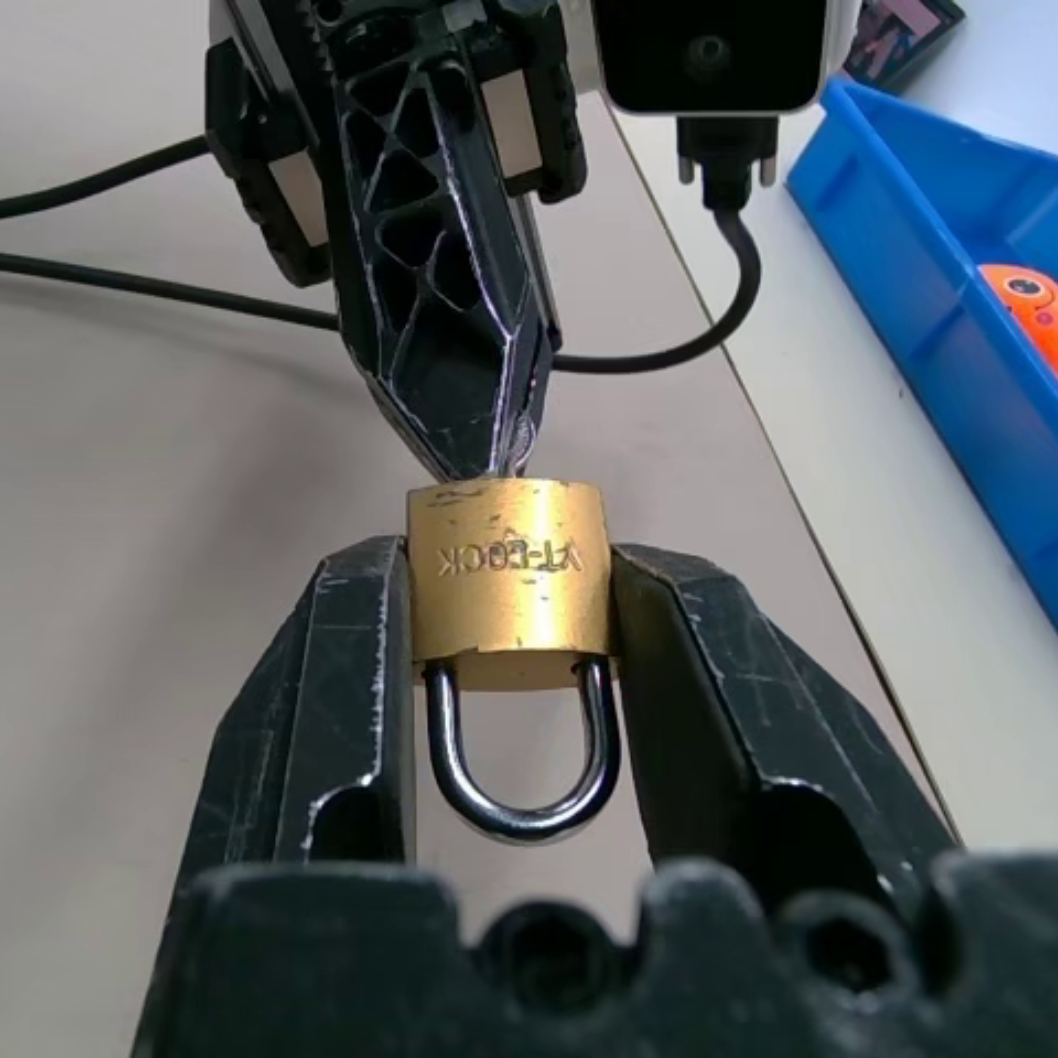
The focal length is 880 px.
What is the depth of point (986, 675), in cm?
32.0
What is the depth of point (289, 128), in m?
0.142
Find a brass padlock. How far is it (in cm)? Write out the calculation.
Pixel: (510, 552)
Opposite edges: (505, 480), (523, 841)
Apparent span = √((523 − 505)² + (841 − 480)²) = 361 px
True span ≈ 4.1 cm
Distance from the camera = focal length × true span ÷ apparent span = 880 × 4.1 ÷ 361 = 10.0 cm
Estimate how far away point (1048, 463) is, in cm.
36.2
